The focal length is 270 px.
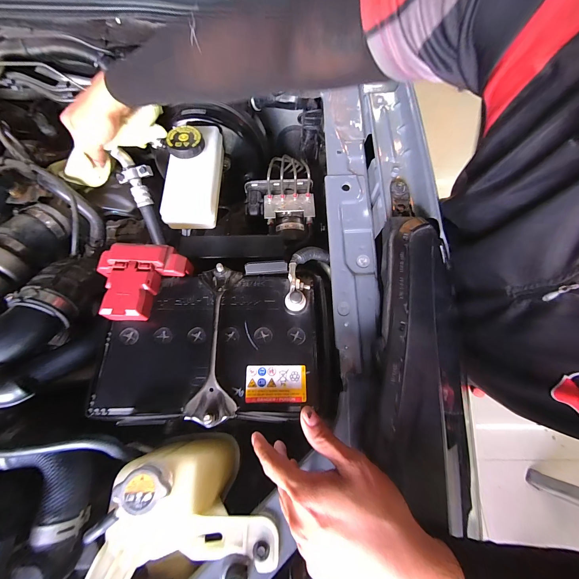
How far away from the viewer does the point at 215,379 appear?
305mm

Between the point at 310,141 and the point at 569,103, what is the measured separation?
1.639ft

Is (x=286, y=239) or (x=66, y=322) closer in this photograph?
(x=66, y=322)

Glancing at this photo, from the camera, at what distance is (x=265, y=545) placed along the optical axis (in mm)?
281

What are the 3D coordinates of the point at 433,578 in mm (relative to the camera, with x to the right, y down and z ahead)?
(94, 189, 175)

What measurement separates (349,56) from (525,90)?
0.441 feet

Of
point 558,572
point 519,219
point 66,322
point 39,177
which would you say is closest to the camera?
point 519,219

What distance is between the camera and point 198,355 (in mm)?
322

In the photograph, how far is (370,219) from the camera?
1.292ft

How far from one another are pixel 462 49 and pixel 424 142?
0.212 m

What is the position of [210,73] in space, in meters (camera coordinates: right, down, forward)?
(-0.090, -0.247, 0.305)

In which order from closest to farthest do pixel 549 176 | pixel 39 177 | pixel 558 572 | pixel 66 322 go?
pixel 549 176, pixel 558 572, pixel 66 322, pixel 39 177

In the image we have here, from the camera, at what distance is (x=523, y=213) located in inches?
7.77

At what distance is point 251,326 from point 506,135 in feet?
0.967

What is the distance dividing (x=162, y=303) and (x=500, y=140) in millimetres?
372

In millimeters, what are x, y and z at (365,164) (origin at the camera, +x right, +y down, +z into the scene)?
(118, -195, 415)

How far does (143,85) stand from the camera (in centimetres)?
34.1

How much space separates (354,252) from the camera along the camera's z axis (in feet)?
1.245

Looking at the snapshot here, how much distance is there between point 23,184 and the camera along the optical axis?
0.456 meters

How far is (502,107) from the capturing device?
184 mm

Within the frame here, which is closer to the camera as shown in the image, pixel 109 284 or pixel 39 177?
pixel 109 284

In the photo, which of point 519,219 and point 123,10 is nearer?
point 519,219

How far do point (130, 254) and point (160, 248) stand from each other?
1.39 inches
